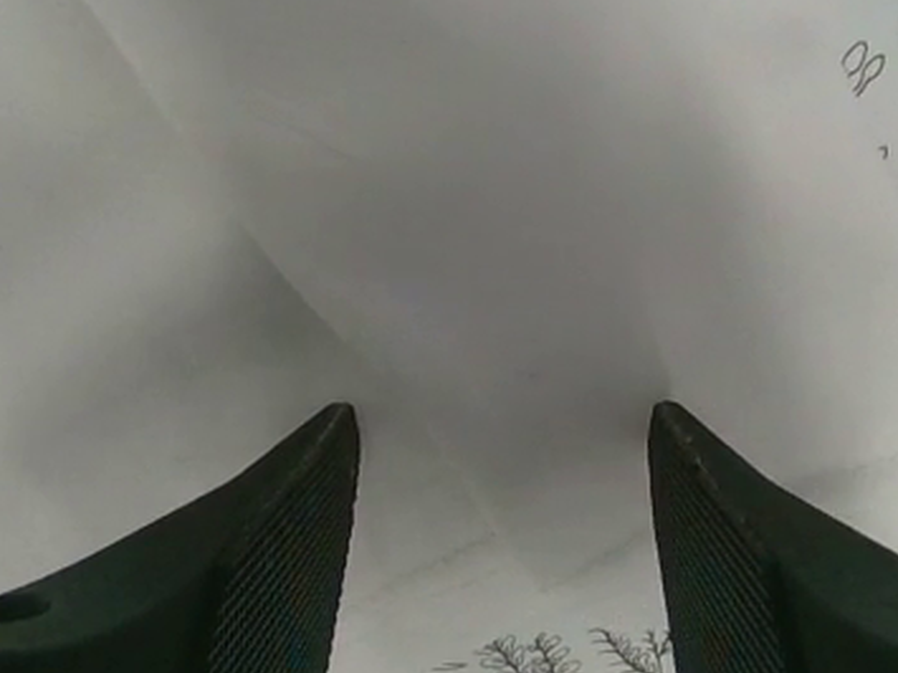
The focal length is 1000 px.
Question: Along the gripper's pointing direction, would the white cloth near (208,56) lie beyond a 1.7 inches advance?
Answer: no

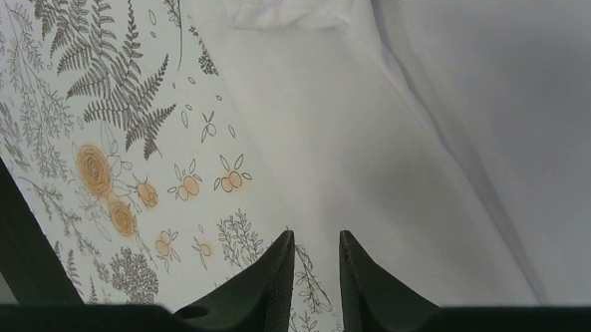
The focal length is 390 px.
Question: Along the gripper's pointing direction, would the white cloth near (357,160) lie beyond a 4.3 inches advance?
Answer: no

